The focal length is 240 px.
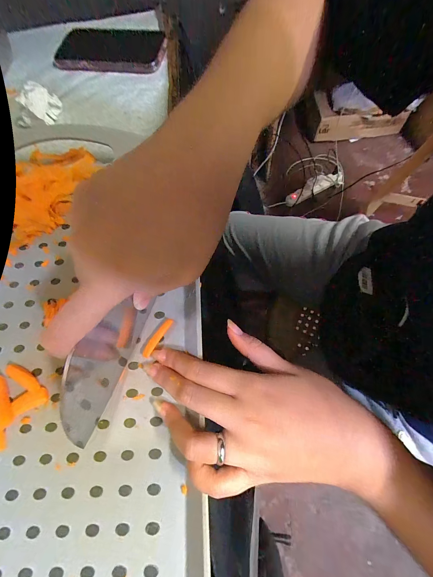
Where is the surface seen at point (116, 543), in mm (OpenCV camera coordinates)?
(-66, 169, 162)

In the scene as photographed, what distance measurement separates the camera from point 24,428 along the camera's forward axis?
19.2 centimetres

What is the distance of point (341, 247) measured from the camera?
44.1 centimetres

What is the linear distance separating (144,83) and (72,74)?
115 millimetres

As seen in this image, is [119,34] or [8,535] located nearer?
[8,535]

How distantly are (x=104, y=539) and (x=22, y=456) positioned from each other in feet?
0.278

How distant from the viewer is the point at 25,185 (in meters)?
0.255

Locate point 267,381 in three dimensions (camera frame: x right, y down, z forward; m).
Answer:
(0.035, 0.065, 0.170)

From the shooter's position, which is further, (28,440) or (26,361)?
(26,361)

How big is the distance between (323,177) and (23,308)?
1.217 metres

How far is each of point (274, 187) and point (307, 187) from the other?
0.474 feet

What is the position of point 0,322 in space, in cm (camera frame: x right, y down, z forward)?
(-19.8, 3.1, 22.4)

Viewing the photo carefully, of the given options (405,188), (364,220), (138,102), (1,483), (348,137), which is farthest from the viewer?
(348,137)

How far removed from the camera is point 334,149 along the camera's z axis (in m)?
1.228

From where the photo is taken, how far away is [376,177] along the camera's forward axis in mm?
1123

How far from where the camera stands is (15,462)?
0.601ft

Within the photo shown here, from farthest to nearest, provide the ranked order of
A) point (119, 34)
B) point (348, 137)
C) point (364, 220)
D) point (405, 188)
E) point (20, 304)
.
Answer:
point (348, 137)
point (405, 188)
point (364, 220)
point (119, 34)
point (20, 304)

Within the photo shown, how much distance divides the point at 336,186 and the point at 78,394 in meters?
1.276

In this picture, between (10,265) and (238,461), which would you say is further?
(10,265)

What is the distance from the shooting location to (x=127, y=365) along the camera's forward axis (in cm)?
20.5

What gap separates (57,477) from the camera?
179 mm

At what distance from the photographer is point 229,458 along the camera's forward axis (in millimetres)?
154
